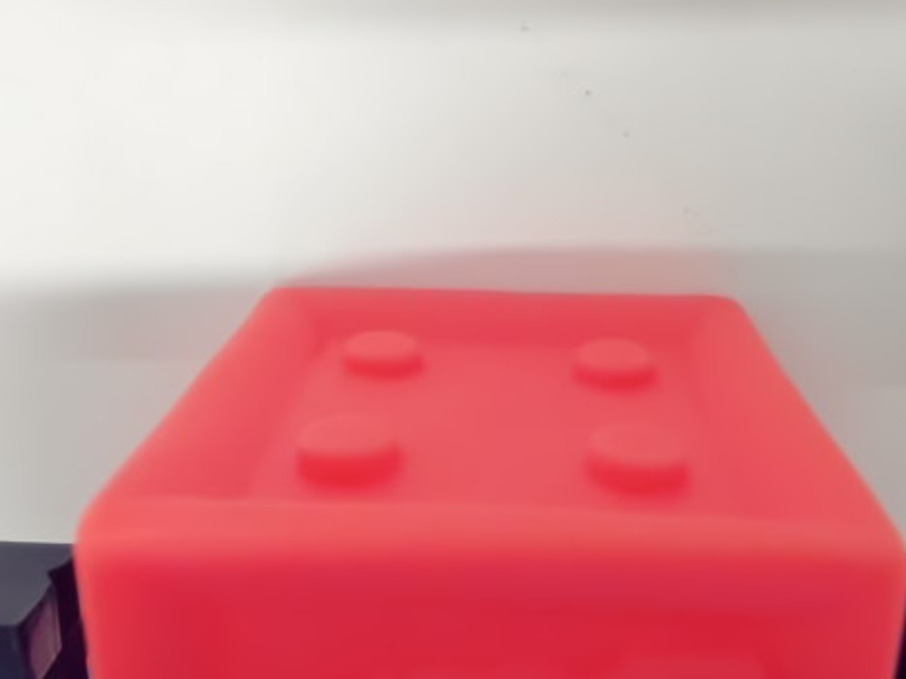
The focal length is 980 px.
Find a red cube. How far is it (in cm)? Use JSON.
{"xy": [442, 534], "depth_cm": 6.7}
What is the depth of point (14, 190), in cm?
11.0
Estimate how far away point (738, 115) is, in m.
0.107
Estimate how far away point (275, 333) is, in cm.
9.8
